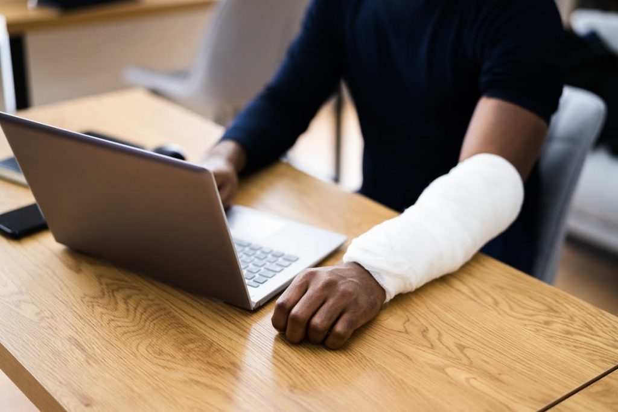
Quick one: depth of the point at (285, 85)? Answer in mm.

The depth is 2285 mm.

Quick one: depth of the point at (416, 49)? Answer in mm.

The depth is 2169 mm.

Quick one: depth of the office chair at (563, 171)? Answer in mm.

The depth is 2121 mm.

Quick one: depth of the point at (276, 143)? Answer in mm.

The depth is 2192 mm.

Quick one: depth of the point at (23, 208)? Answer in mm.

The depth is 1928 mm.

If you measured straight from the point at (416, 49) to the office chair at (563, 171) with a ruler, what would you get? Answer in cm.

It comes to 37.5 cm.

